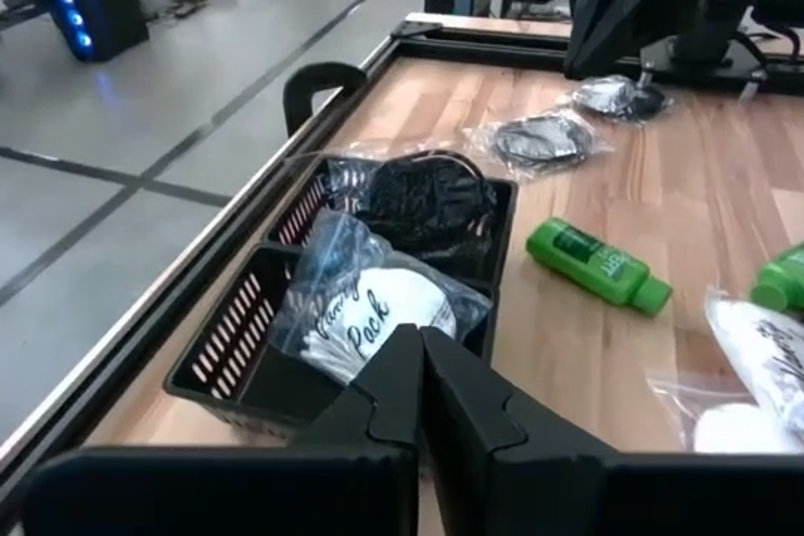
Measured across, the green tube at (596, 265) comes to 35 millimeters.
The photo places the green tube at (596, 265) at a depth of 339 millimeters.
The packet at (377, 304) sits 278 millimeters from the camera.
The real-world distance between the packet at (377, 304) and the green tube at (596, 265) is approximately 168 millimeters.
